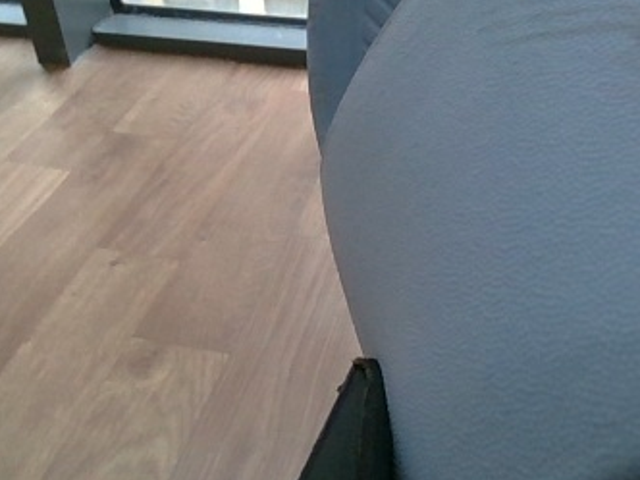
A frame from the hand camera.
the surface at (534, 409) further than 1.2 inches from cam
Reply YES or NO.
YES
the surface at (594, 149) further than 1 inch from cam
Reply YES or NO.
YES
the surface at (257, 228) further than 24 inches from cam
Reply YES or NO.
YES
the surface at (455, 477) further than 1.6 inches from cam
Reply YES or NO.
YES
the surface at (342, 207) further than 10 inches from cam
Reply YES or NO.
NO
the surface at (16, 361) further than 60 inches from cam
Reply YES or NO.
NO
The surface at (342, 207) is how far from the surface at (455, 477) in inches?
Approximately 2.0 inches.
